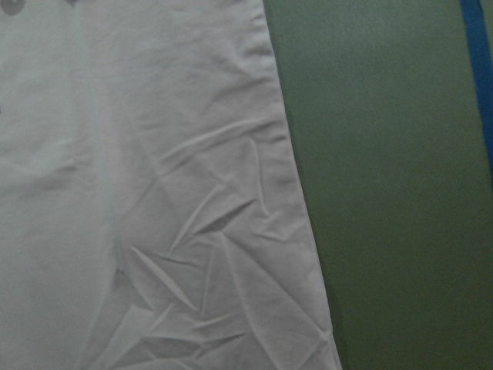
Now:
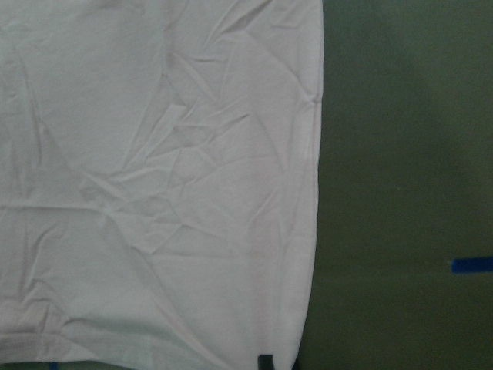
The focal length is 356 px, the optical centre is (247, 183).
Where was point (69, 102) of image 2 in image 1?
out of view
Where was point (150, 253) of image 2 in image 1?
out of view
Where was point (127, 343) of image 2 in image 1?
out of view
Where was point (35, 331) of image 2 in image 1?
out of view
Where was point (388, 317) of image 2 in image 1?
out of view
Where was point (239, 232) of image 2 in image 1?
out of view
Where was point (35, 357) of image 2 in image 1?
out of view
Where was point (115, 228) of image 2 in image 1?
out of view
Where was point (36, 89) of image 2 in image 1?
out of view
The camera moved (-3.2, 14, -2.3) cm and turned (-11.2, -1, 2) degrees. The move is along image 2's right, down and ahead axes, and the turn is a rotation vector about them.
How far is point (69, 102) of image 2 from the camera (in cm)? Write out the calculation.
In image 1: out of view, so can't triangulate
Estimated depth ≈ 27.5 cm
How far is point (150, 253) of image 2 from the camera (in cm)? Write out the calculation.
In image 1: out of view, so can't triangulate
Estimated depth ≈ 26.7 cm
